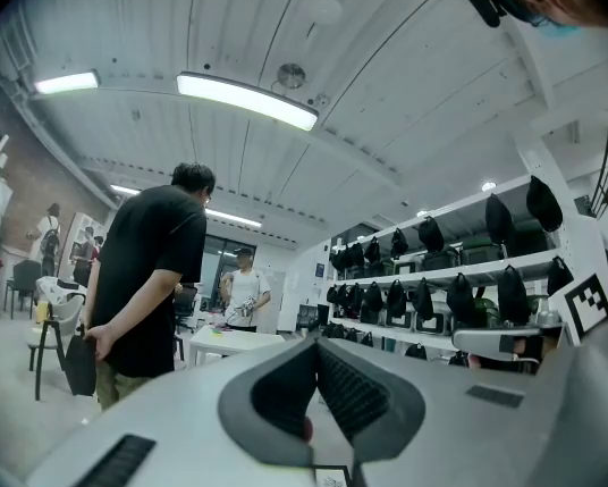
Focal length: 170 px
shallower of the spot at pixel 235,201 and the spot at pixel 321,411: The spot at pixel 321,411.
depth separation the spot at pixel 188,152 to the spot at pixel 312,296: 2.8 m.
the spot at pixel 269,209 range from camera: 3.4 m.
the spot at pixel 269,209 ↔ the spot at pixel 188,152 distance: 1.8 m.
the spot at pixel 297,300 range from camera: 4.8 m.
true distance the spot at pixel 273,209 to the spot at pixel 312,296: 2.9 m.
the spot at pixel 273,209 observed depth: 3.5 m.
